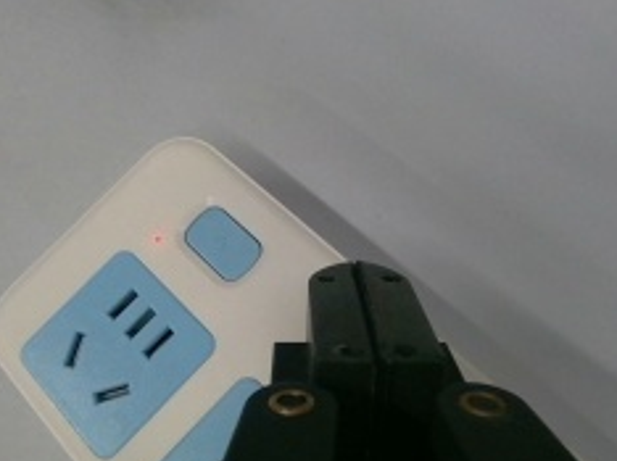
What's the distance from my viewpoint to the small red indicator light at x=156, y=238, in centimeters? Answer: Approximately 13.0 centimeters.
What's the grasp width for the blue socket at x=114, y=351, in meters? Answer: Approximately 0.034 meters.
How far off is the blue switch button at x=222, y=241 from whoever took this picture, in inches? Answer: Approximately 5.0 inches.
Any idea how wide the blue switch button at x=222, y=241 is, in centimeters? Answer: Approximately 1.2 centimeters.
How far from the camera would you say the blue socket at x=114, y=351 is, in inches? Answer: Approximately 4.9 inches.
